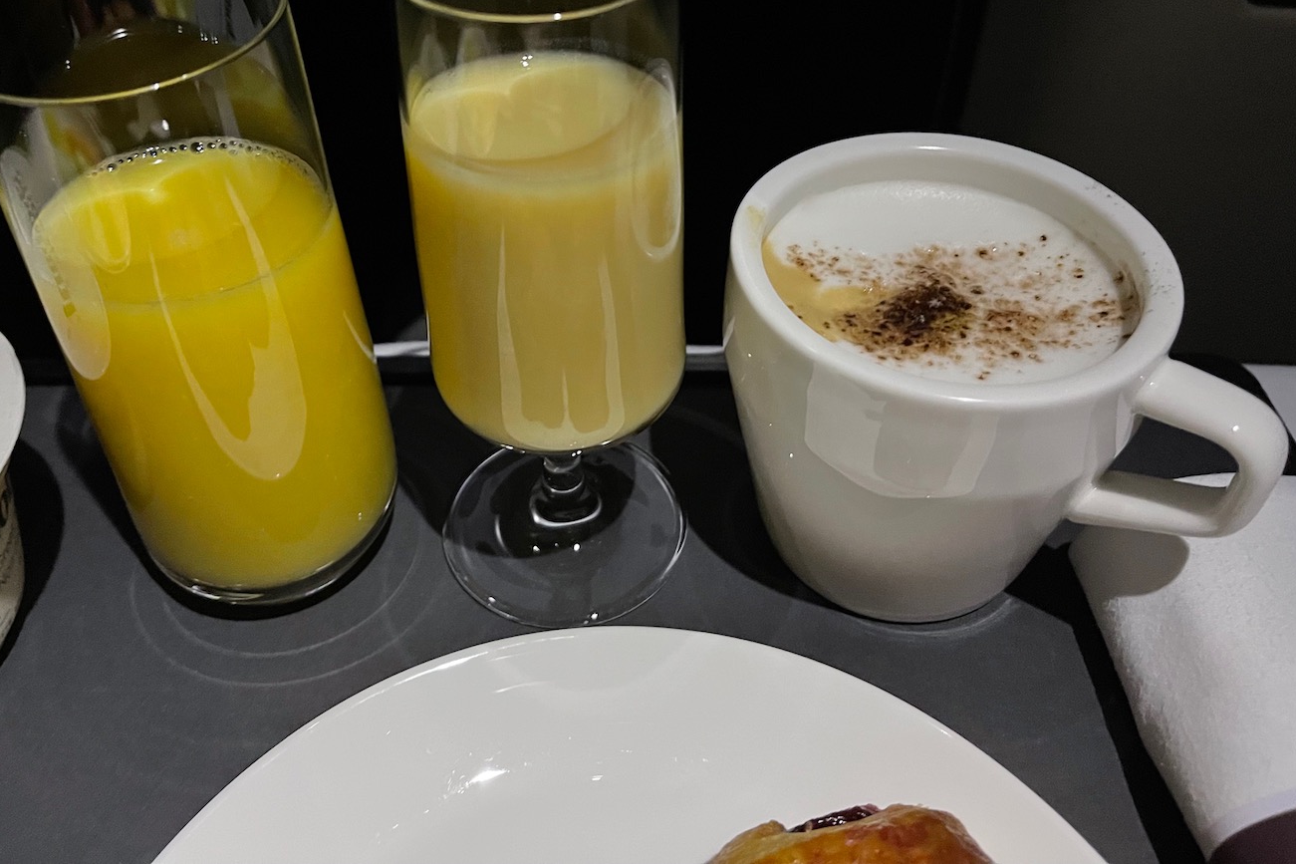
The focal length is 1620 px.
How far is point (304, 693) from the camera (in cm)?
33.3
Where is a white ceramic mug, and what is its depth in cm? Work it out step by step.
Pixel: (965, 442)
Opposite edges: (732, 380), (1284, 447)
Size in the image = √((1284 − 732)² + (447 − 380)²) = 556 px
Actual size ≈ 10.4 cm
Depth = focal length × actual size ÷ size in the image = 1620 × 10.4 ÷ 556 = 30.3 cm
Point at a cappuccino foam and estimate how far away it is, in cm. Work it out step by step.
Pixel: (950, 281)
Opposite edges: (765, 242), (1136, 320)
Size in the image = √((1136 − 765)² + (320 − 242)²) = 379 px
Actual size ≈ 7.5 cm
Depth = focal length × actual size ÷ size in the image = 1620 × 7.5 ÷ 379 = 32.1 cm
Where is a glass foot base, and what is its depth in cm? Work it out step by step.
Pixel: (565, 540)
Opposite edges: (442, 549), (684, 525)
Size in the image = √((684 − 442)² + (549 − 525)²) = 243 px
Actual size ≈ 5.5 cm
Depth = focal length × actual size ÷ size in the image = 1620 × 5.5 ÷ 243 = 36.7 cm
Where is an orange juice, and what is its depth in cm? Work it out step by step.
Pixel: (221, 358)
Opposite edges: (145, 151), (302, 577)
Size in the image = √((302 − 145)² + (577 − 151)²) = 454 px
Actual size ≈ 8.8 cm
Depth = focal length × actual size ÷ size in the image = 1620 × 8.8 ÷ 454 = 31.4 cm
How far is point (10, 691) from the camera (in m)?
0.34
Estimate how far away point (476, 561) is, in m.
0.36
